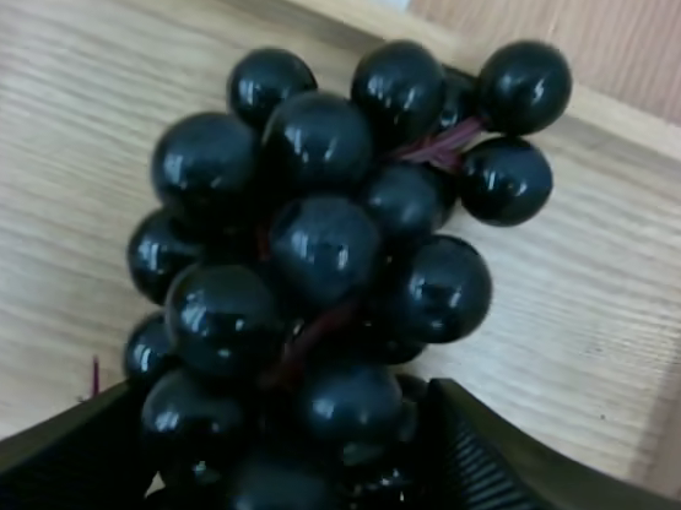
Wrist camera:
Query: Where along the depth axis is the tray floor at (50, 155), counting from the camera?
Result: ~12 cm
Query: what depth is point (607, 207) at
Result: ~14 cm
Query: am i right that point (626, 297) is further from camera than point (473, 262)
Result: yes
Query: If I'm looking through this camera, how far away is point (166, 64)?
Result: ~13 cm
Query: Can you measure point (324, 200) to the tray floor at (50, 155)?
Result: ~9 cm
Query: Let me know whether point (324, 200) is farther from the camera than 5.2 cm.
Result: yes
